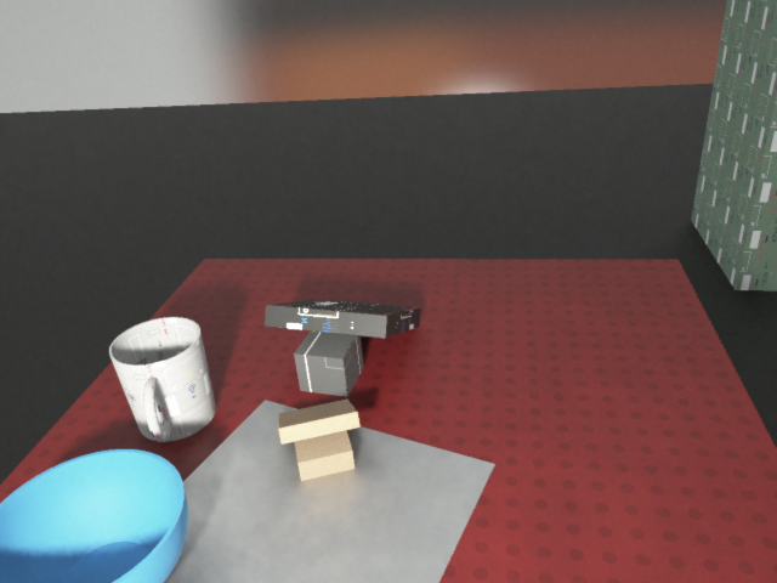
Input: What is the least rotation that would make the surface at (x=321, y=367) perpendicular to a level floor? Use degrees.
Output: 0
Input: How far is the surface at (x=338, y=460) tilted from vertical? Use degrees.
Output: 1
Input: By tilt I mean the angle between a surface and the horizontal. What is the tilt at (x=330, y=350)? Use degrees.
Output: 0
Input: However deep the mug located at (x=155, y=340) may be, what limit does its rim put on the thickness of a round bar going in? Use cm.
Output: 8
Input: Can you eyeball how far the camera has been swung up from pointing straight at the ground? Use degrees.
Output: 61
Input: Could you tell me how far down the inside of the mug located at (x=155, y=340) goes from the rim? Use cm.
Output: 9
